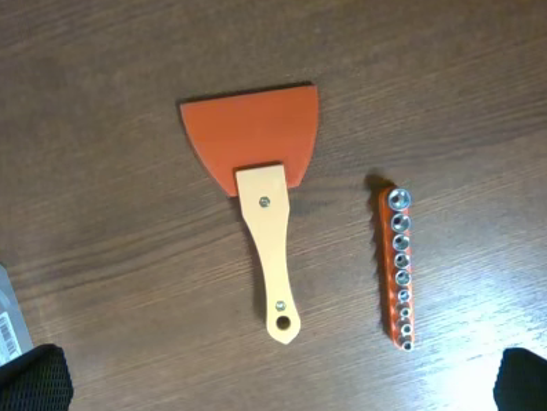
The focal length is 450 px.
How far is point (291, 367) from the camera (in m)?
0.34
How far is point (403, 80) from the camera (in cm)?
32.8
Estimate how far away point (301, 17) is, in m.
0.32
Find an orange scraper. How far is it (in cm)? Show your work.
Location: (252, 128)
Edges: (248, 94), (284, 343)
Span in pixels = √((284 − 248)² + (343 − 94)²) = 252 px
Actual span ≈ 18.2 cm
Depth = focal length × actual span ÷ span in pixels = 450 × 18.2 ÷ 252 = 32.5 cm
